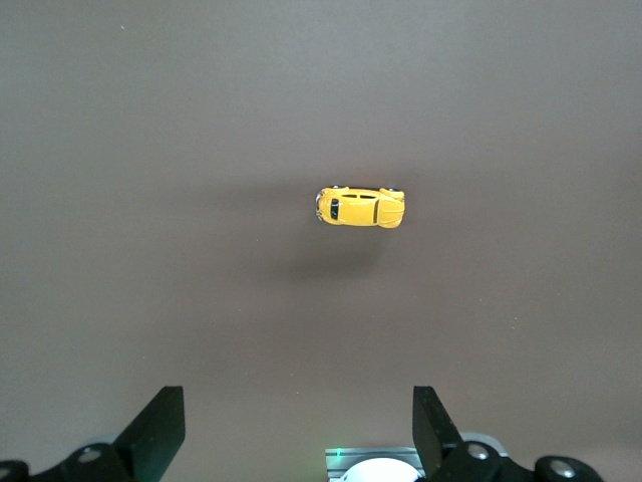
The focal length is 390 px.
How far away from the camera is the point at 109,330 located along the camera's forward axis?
575mm

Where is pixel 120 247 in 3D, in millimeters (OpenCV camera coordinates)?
(-277, 3, 528)

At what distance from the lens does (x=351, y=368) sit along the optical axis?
1.925 feet

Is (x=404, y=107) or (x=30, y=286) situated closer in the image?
(x=404, y=107)

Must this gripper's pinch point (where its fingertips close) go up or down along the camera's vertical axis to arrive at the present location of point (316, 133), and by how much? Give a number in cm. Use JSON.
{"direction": "up", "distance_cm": 19.8}

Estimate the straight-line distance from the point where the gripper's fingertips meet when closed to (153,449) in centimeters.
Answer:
6.0

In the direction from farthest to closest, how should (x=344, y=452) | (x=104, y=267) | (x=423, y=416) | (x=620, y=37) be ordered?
(x=344, y=452)
(x=104, y=267)
(x=620, y=37)
(x=423, y=416)

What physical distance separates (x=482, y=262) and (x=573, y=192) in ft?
0.459

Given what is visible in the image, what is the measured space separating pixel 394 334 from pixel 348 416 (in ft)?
0.545

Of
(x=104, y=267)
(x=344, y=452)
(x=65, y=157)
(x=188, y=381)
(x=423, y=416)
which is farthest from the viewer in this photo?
(x=344, y=452)

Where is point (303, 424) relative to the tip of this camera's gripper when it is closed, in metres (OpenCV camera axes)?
(-0.023, 0.228, 0.464)

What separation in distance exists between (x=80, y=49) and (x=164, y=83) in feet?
0.324

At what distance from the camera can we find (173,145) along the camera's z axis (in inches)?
18.82

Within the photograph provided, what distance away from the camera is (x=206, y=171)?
488 millimetres

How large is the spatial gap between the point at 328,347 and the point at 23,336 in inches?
18.19

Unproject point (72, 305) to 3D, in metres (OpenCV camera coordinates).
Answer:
(-0.367, 0.088, 0.562)

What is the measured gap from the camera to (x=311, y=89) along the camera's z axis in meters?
0.452

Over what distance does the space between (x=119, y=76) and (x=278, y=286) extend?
323mm

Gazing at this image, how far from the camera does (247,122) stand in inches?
18.37

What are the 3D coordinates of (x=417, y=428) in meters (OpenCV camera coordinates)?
(0.034, 0.067, 0.141)

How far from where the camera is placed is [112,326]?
0.573 meters

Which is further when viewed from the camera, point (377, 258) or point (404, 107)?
point (377, 258)

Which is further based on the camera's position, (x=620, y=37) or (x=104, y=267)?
(x=104, y=267)

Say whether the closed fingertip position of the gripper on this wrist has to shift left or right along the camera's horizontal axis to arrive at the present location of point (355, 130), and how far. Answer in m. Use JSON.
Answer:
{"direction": "right", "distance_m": 0.048}

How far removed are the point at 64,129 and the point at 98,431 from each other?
490mm

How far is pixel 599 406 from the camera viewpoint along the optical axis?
60.0 cm

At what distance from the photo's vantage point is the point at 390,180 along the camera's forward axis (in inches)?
19.15
